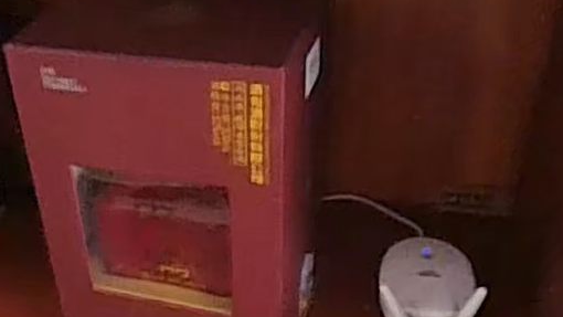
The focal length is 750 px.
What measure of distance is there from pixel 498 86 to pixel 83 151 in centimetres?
34.3

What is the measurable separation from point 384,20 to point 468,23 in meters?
0.063

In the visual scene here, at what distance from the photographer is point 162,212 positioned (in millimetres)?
451

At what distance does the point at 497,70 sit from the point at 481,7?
50 millimetres

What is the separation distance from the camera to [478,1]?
60.5 centimetres

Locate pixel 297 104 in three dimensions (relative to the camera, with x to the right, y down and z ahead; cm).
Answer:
(0.8, -2.9, 42.8)

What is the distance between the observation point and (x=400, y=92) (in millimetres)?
637

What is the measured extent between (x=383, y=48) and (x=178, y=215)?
25.6 cm

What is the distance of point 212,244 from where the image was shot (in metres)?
0.457

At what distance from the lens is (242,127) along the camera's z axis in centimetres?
40.2

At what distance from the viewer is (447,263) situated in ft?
1.922

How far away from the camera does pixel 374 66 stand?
63.3cm

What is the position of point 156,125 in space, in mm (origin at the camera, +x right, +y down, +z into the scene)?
(-71, -18, 422)

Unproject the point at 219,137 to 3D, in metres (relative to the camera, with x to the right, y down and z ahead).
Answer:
(-0.034, -0.011, 0.407)

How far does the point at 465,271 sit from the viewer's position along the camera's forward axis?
579 mm

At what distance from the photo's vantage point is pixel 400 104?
2.102 feet
